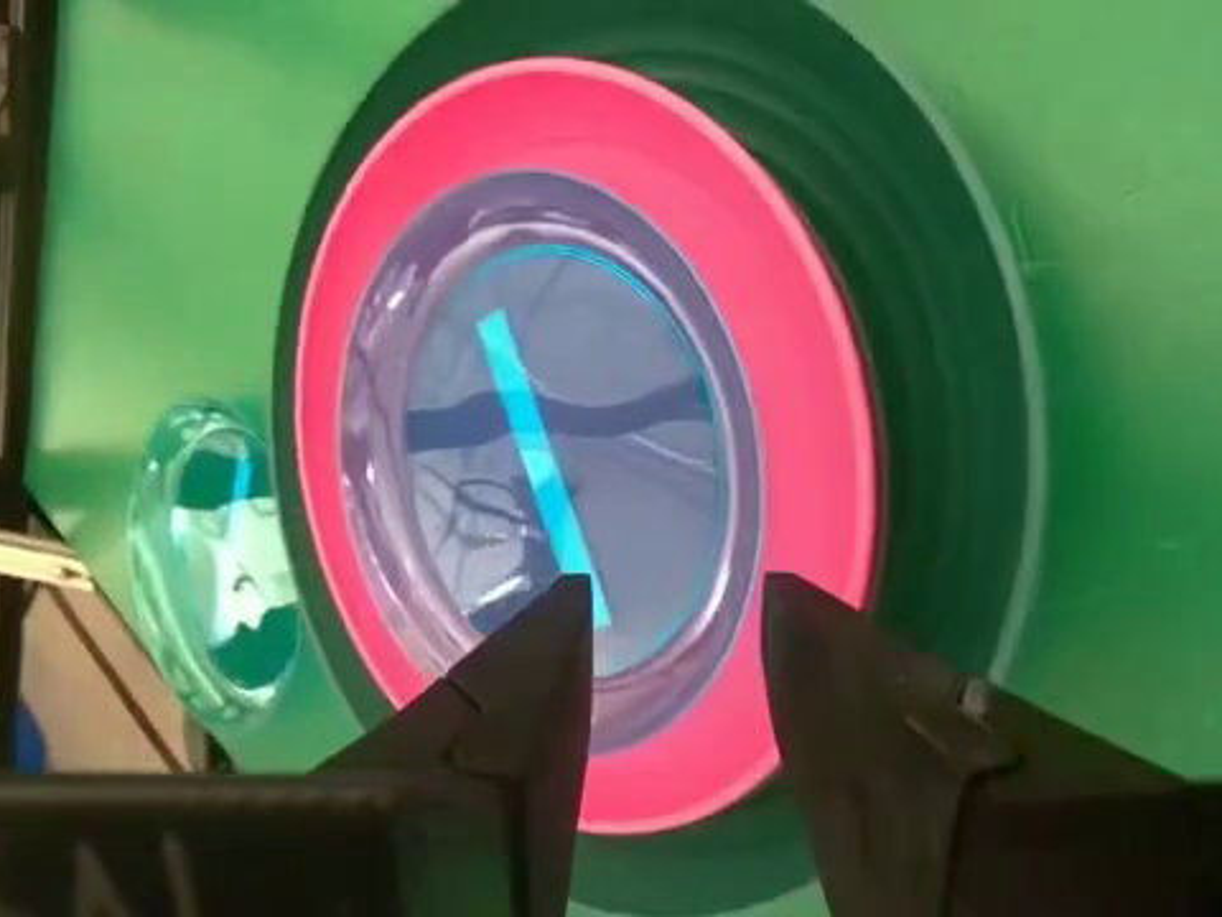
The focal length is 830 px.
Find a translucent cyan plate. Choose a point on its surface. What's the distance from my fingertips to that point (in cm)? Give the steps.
Where the fingertips would meet: at (684, 609), depth ≈ 10.9 cm
Translucent cyan plate: at (215, 589), depth ≈ 39.7 cm
Ahead = object depth - fingertip depth = 39.7 - 10.9 = 28.8 cm
Right of the fingertips ≈ -19.7 cm
Down from the fingertips ≈ 4.0 cm
Distance = sqrt(ahead^2 + right^2 + down^2) = sqrt(28.8^2 + (-19.7)^2 + 4.0^2) = 35.1 cm
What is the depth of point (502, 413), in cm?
23.8
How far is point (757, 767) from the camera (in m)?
0.17
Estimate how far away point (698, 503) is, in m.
0.20
